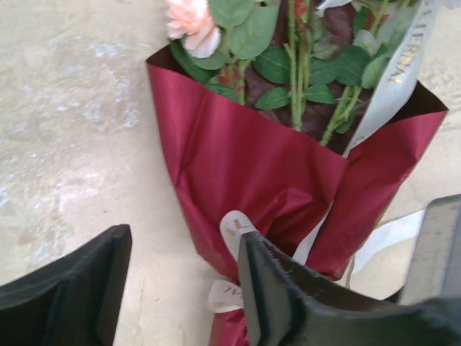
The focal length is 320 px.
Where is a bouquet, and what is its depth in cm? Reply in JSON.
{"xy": [299, 115], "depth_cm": 27.7}
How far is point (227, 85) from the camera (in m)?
0.254
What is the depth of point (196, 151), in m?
0.244
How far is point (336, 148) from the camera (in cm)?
29.3
